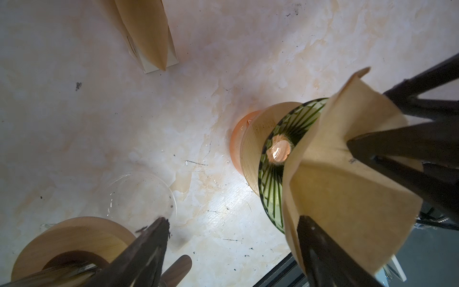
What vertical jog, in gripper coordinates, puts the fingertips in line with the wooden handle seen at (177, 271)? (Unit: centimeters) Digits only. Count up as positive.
-14.7
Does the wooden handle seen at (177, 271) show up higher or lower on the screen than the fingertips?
lower
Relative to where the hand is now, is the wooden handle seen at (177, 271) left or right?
left
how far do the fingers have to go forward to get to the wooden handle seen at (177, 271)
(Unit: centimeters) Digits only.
5.0
